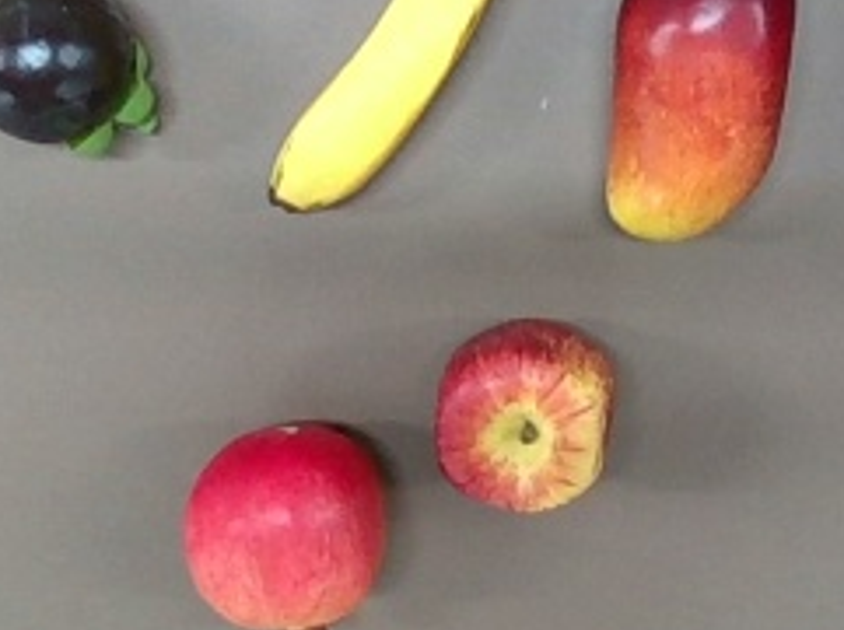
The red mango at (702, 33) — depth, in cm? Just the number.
46.1
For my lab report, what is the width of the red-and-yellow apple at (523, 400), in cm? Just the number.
6.1
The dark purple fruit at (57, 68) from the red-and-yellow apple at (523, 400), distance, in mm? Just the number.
201
